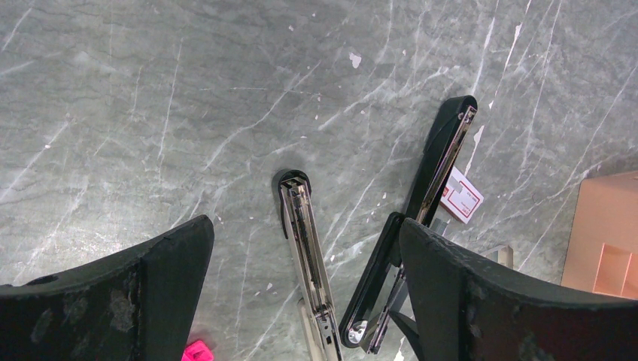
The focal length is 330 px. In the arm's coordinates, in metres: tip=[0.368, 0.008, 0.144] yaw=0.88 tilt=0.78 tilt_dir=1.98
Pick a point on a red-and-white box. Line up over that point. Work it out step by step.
Red-and-white box: at (461, 199)
Where the gripper would land: (245, 171)
Gap right in the picture ≈ 0.238 m
Gap up in the picture ≈ -0.047 m
Picture right, in the arm's axes = (cos(yaw), sin(yaw)) = (cos(0.88), sin(0.88)) = (0.637, 0.771)
Picture up, in the arm's axes = (-sin(yaw), cos(yaw)) = (-0.771, 0.637)
Move = gap right × picture right + gap up × picture up = 0.238 × (0.637, 0.771) + (-0.047) × (-0.771, 0.637) = (0.188, 0.154) m
New position = tip + move = (0.368, 0.008) + (0.188, 0.154) = (0.556, 0.162) m
Length of the move = √(0.188² + 0.154²) = 0.243 m
Lined up to begin with (within 0.02 m)? 0.243 ≥ 0.02, so no
